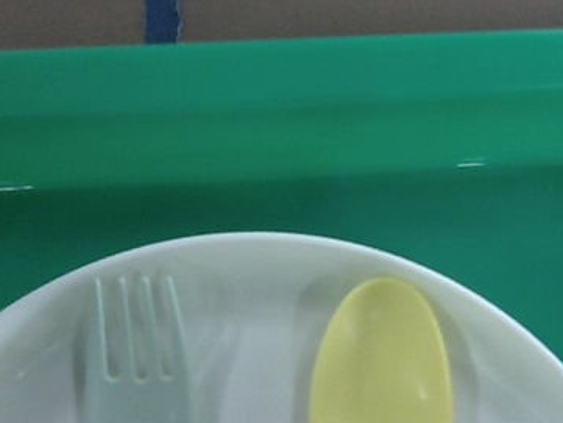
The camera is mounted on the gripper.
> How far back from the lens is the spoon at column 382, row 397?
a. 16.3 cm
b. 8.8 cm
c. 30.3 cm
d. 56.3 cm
a
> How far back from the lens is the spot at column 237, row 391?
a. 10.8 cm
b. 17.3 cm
b
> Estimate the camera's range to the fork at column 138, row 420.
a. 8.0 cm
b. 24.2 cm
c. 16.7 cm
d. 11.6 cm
c
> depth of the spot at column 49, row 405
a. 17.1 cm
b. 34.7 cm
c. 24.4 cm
a
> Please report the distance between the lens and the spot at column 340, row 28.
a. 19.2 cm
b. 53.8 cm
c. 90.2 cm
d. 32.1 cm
a
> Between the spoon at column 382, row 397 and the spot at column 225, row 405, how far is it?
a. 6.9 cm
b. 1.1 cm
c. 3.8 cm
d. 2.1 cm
c
